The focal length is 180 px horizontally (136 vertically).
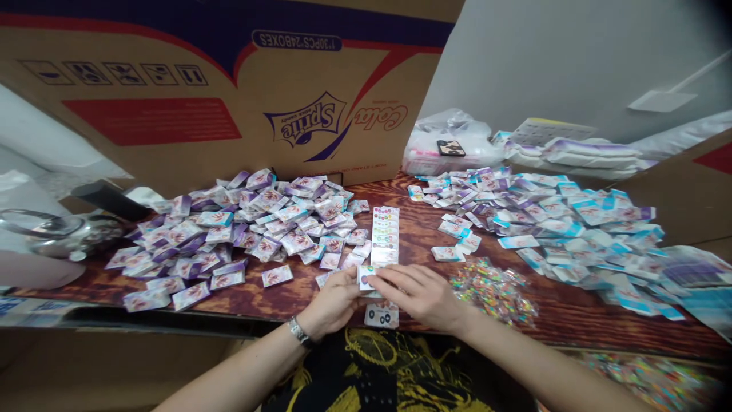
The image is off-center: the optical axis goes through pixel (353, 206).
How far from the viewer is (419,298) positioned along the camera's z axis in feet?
0.73

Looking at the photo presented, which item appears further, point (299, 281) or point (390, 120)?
point (390, 120)

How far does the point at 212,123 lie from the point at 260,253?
0.36 meters

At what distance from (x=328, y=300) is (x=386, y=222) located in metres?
0.31

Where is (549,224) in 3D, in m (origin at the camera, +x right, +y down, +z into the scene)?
(0.553, 0.068, 0.505)

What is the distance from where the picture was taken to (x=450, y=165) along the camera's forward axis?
665 millimetres

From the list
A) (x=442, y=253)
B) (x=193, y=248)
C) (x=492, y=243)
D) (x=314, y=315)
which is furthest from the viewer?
(x=492, y=243)

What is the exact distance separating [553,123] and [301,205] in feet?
2.80

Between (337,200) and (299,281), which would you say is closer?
(299,281)

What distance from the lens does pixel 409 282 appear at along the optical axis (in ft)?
0.77

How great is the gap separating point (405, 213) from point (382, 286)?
15.08 inches

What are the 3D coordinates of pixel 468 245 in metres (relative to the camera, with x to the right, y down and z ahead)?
(0.312, 0.139, 0.488)

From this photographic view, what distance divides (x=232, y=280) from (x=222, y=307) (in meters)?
0.06

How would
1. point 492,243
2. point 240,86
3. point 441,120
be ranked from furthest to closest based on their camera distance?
point 441,120, point 492,243, point 240,86

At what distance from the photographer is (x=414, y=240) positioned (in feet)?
1.64

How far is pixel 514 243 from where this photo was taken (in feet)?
1.68

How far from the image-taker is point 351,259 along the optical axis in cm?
42.9

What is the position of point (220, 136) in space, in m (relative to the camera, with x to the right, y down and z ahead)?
(-0.276, -0.193, 0.370)

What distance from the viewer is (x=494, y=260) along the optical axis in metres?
0.47

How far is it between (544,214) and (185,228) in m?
0.89

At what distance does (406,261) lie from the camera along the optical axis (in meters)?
0.46

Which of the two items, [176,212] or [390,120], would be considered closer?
[176,212]

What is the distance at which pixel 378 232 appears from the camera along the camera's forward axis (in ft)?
1.59
